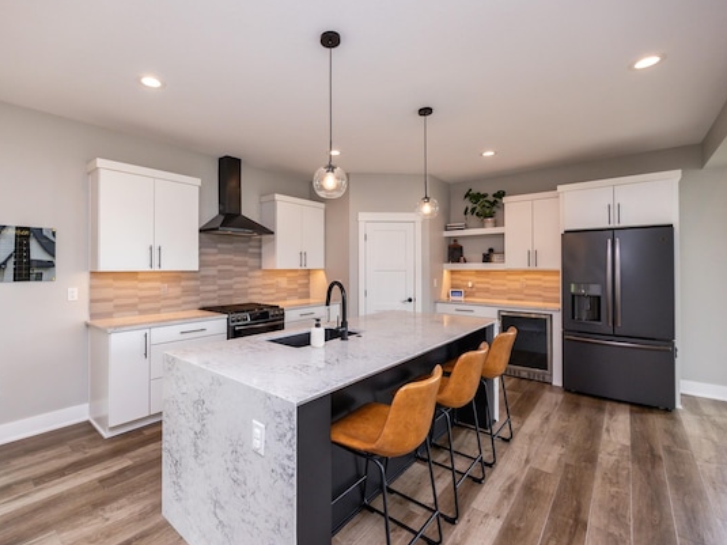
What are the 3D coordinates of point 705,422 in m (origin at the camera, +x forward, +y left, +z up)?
(3.53, -3.05, -1.34)

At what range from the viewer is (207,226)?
4034 millimetres

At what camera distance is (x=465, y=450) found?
2906 mm

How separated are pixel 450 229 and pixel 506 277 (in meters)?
1.05

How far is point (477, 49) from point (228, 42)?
1487 millimetres

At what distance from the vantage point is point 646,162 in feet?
14.6

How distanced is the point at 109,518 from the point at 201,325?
175 centimetres

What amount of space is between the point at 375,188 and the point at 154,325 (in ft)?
10.6

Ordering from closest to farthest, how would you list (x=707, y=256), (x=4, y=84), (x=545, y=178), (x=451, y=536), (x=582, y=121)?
(x=451, y=536)
(x=4, y=84)
(x=582, y=121)
(x=707, y=256)
(x=545, y=178)

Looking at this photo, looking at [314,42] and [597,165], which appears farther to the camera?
[597,165]

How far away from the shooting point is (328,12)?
1912 mm

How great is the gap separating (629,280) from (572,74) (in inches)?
90.8

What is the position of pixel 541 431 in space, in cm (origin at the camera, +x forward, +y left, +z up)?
(327, -150, -135)

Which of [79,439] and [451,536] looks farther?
[79,439]

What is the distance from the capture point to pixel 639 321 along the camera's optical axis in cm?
390

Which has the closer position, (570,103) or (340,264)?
(570,103)

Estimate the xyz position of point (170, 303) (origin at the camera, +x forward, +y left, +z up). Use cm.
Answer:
(390, 210, -34)

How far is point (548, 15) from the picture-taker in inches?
78.9

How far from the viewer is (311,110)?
10.1 feet

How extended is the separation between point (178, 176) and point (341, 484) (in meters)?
3.19

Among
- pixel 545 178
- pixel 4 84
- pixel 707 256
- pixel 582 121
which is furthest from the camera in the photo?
pixel 545 178

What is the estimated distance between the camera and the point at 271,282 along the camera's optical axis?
501 cm

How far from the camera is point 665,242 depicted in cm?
378
